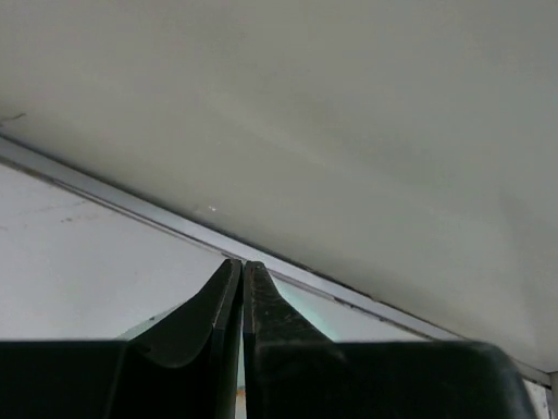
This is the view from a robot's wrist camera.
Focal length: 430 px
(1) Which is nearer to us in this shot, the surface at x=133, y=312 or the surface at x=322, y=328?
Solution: The surface at x=133, y=312.
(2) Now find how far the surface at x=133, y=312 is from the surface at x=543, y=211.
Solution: Around 17.9 in.
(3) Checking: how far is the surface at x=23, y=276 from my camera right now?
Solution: Around 16.9 in.
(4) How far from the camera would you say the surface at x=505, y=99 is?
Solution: Around 13.3 in.
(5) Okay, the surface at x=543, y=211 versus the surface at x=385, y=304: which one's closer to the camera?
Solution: The surface at x=543, y=211.
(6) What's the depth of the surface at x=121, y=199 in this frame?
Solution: Around 20.6 in.
